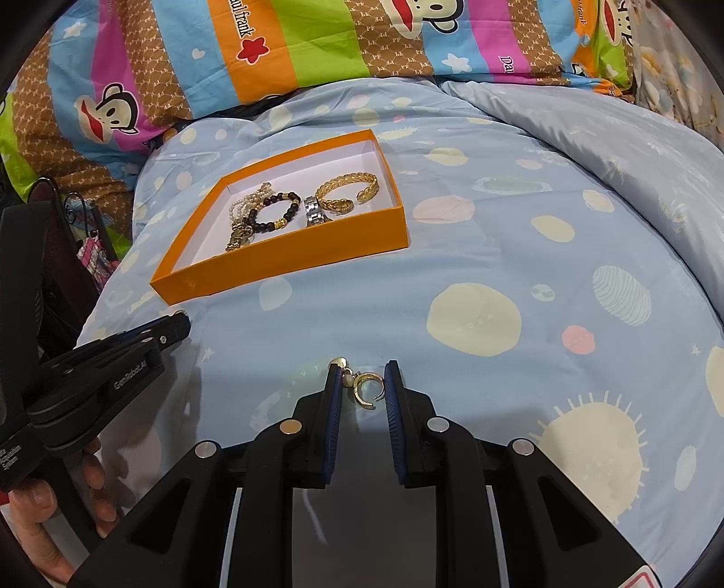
I'd like the distance from the camera to pixel (216, 173). [mm] Don't use digits. Answer: four hundred twenty-five millimetres
So how far away from us is pixel (337, 533) in this picture, in mm? Don't use digits. Answer: eighty-five millimetres
what depth is pixel (323, 320) at
[mm] Don't use digits. Answer: one hundred fifty-six millimetres
Need depth of pixel (496, 449) from the camera. [mm] Don't use digits. Answer: sixty-six millimetres
Give me the range from the camera to pixel (392, 369). [mm] Don't use digits. Answer: one hundred nine millimetres
Pixel (582, 414) vs pixel (151, 174), which is nearer the lens? Answer: pixel (582, 414)
